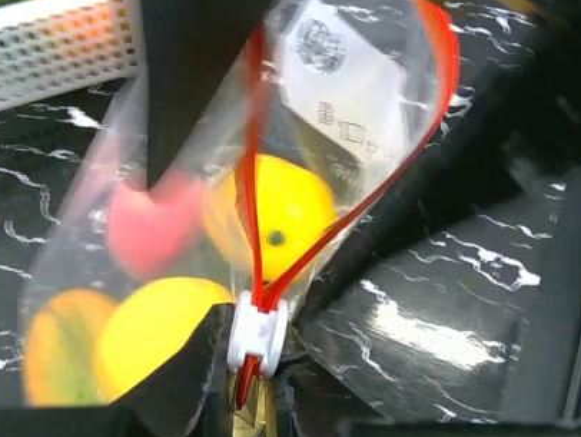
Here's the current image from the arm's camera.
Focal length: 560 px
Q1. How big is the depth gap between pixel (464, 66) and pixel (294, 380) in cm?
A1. The difference in camera distance, pixel (464, 66) minus pixel (294, 380), is 38.9 cm.

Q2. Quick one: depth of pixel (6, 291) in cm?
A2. In camera coordinates, pixel (6, 291) has a depth of 35.3 cm.

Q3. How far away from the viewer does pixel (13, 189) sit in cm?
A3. The photo places pixel (13, 189) at a depth of 40.1 cm.

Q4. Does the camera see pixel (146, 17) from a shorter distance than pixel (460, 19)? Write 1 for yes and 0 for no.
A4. 1

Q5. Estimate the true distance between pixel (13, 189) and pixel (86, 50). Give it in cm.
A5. Pixel (86, 50) lies at a distance from pixel (13, 189) of about 11.7 cm.

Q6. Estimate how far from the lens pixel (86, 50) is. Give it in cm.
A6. Pixel (86, 50) sits 41.6 cm from the camera.

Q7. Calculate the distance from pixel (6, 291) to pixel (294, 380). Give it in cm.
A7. Pixel (6, 291) and pixel (294, 380) are 31.9 cm apart.

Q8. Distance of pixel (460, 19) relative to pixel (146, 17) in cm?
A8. As the crow flies, pixel (146, 17) to pixel (460, 19) is 47.5 cm.

